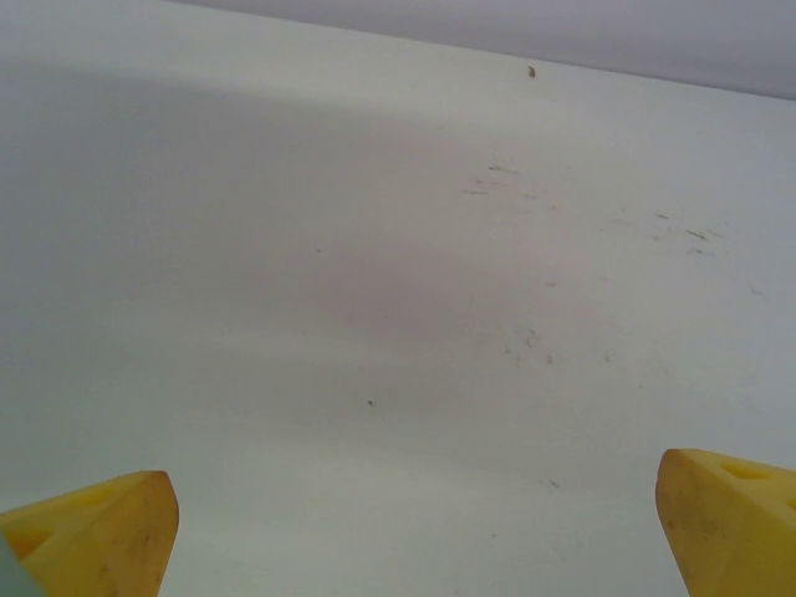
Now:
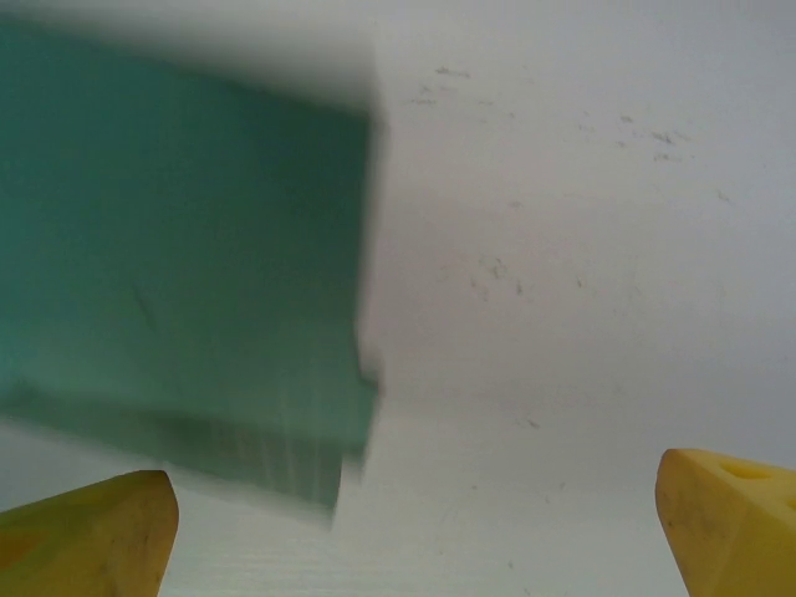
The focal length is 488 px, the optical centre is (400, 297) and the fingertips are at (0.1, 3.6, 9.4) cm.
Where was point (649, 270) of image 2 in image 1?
[678, 351]
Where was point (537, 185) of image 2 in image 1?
[574, 269]
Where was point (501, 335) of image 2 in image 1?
[529, 399]
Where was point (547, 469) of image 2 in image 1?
[565, 527]
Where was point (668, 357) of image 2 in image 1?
[693, 434]
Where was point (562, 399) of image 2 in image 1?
[584, 463]
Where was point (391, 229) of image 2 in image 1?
[435, 298]
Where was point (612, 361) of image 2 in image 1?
[636, 432]
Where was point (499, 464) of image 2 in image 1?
[517, 518]
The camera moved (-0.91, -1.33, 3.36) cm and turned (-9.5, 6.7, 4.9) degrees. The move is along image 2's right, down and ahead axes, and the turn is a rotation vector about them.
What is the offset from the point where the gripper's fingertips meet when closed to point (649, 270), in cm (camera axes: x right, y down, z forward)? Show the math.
In image 1: (678, 351)
Lens distortion: small
With the camera's turn undone = (678, 351) rotated by (9.5, -6.7, -4.9) degrees = (607, 249)
Disparity in x = 607 - 649 = -42 px
Pixels from centre = 607 - 400 = 207 px
Depth = (focal length * move right - pixels from centre * move ahead) / disparity = (488 * (-0.91) - 207 * 3.36) / (-42) = (-444.08 - 695.52) / (-42) = -1139.6 / (-42) = 27.1 cm
Right of the camera ≈ 14.0 cm
Down from the camera ≈ -1.5 cm
Offset = (right, down, depth) - fingertips = (14.0, -1.5, 27.1) - (0.1, 3.6, 9.4) = (13.9, -5.1, 17.7) cm
Would closing now pinch that exact spot? no
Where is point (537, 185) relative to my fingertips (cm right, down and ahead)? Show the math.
In image 1: (574, 269)
Lens distortion: small
With the camera's turn undone = (574, 269) rotated by (9.5, -6.7, -4.9) degrees = (509, 176)
Disparity in x = 509 - 537 = -28 px
Pixels from centre = 509 - 400 = 109 px
Depth = (focal length * move right - pixels from centre * move ahead) / disparity = (488 * (-0.91) - 109 * 3.36) / (-28) = (-444.08 - 366.24) / (-28) = -810.32 / (-28) = 28.9 cm
Right of the camera = (x - centre x) * depth / focal length = (537 - 400) * 28.9 / 488 = 8.1 cm
Down from the camera = (y - centre y) * depth / focal length = (185 - 297) * 28.9 / 488 = -6.6 cm
Offset = (right, down, depth) - fingertips = (8.1, -6.6, 28.9) - (0.1, 3.6, 9.4) = (8.0, -10.2, 19.5) cm
Would closing now pinch that exact spot? no
